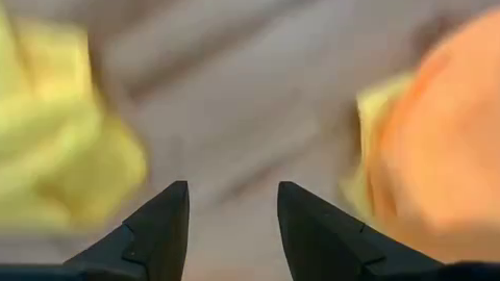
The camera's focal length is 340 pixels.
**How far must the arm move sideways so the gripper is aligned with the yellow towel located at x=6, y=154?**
Left: 13.1 centimetres

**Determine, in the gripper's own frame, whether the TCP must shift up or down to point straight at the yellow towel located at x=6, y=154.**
Down

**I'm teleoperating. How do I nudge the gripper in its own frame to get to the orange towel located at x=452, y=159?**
Right: 14.4 centimetres; down: 2.7 centimetres; forward: 9.7 centimetres

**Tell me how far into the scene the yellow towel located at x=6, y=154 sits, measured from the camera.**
20.2 centimetres

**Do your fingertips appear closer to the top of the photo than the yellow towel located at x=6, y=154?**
No

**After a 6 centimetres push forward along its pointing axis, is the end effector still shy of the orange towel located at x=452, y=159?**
Yes

